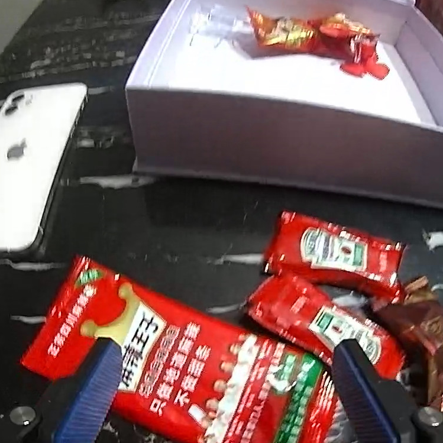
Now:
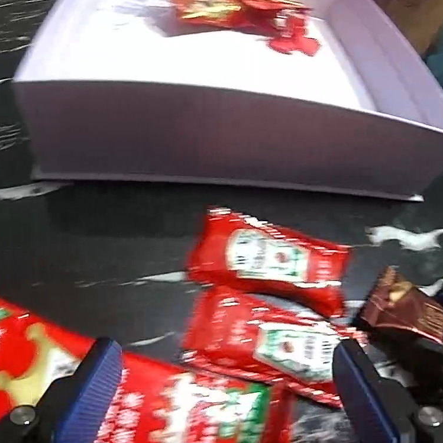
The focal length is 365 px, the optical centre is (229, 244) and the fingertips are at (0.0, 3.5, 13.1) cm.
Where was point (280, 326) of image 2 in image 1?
[332, 311]
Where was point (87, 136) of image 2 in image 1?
[184, 137]
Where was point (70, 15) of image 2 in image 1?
[164, 36]
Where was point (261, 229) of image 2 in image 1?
[329, 227]
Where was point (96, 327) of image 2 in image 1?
[180, 292]
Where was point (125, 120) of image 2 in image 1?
[218, 125]
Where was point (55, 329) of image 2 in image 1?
[143, 291]
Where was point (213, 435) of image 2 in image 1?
[268, 391]
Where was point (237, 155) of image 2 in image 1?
[311, 161]
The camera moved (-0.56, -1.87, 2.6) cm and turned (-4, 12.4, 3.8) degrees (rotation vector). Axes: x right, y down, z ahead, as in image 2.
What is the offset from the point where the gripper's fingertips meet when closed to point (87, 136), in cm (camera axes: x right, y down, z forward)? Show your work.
In image 1: (184, 137)
Lens distortion: too large to triangulate
Depth ≈ 14.4 cm
Right of the camera ≈ -6.1 cm
Down from the camera ≈ -4.6 cm
From the fingertips = (right, down, depth) − fingertips = (-6.1, -4.6, 14.4) − (0.0, 3.5, 13.1) = (-6.1, -8.1, 1.3) cm
Between the fingers? no
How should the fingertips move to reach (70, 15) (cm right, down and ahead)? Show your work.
In image 1: (164, 36)
Lens distortion: too large to triangulate
Depth ≈ 16.2 cm
Right of the camera ≈ -9.0 cm
Down from the camera ≈ -13.0 cm
From the fingertips = (right, down, depth) − fingertips = (-9.0, -13.0, 16.2) − (0.0, 3.5, 13.1) = (-9.0, -16.5, 3.1) cm
Between the fingers? no
